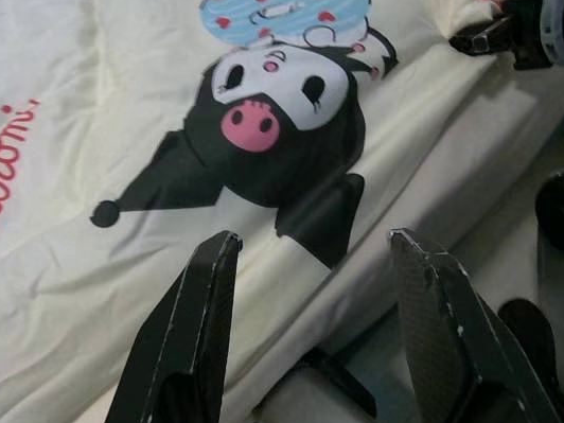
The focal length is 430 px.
point <137, 131> distance from lens - 13.3 in.
sensor-to-point <227, 125> distance - 12.6 in.
point <473, 32> camera range - 13.9 in.
point <329, 116> depth value - 13.0 in.
distance point <223, 32> to point <80, 305> - 9.9 in.
distance from camera to point <80, 305> - 11.2 in.
